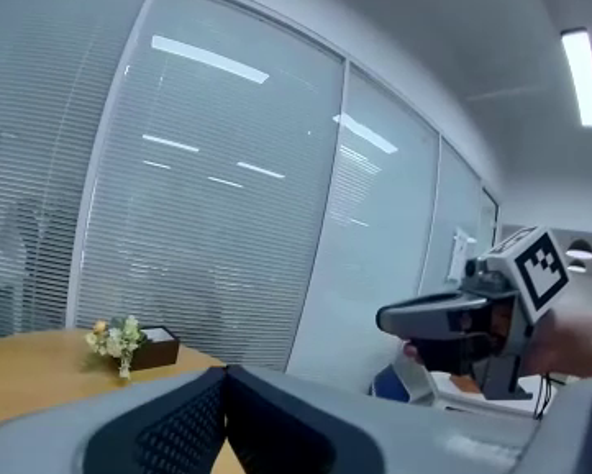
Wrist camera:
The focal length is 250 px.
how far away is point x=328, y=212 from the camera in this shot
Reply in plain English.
It's about 141.2cm away.

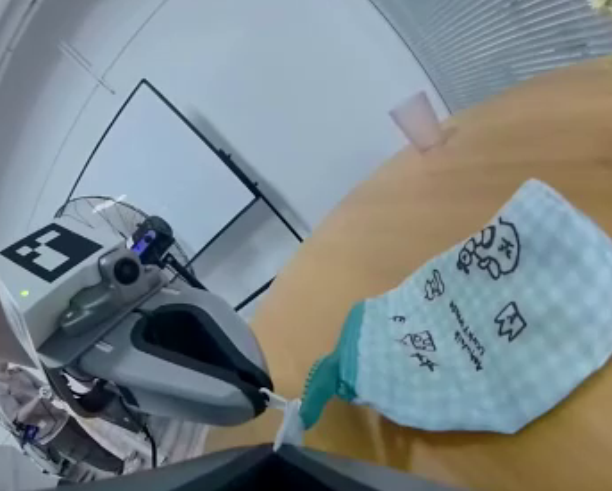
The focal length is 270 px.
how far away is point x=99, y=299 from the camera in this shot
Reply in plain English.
It's about 13.5cm away.

